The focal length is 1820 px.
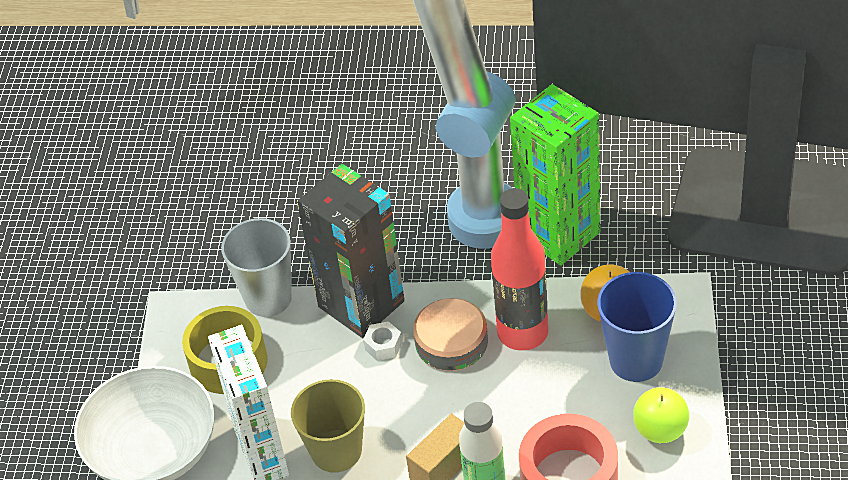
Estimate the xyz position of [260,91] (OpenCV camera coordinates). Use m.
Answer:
(-0.217, -0.197, 2.414)

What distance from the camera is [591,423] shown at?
1.968 meters

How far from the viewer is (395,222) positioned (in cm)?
224.5

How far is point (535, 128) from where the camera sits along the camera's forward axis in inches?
80.35

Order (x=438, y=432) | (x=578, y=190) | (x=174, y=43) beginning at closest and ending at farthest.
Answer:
(x=438, y=432) < (x=578, y=190) < (x=174, y=43)

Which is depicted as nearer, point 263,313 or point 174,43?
point 263,313

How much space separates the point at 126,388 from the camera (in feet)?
6.790

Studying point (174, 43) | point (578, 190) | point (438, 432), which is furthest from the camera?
point (174, 43)

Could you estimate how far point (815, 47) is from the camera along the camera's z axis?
1981 mm

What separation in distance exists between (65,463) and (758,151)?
0.866 m

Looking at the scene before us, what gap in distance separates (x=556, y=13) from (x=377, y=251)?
33.6 cm

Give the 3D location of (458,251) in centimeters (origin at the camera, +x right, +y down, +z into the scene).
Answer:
(4.2, 1.4, 220.7)

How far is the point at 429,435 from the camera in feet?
6.474

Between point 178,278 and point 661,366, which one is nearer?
point 661,366

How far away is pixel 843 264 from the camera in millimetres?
2133

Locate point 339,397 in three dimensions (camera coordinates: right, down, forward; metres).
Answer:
(-0.093, 0.174, 2.007)

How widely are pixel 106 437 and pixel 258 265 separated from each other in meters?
0.279

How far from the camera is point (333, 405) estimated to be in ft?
6.619

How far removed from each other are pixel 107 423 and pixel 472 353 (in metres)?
0.421

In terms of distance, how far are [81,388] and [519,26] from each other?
30.62 inches

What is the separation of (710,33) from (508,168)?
37.7 cm

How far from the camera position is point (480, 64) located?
79.71 inches
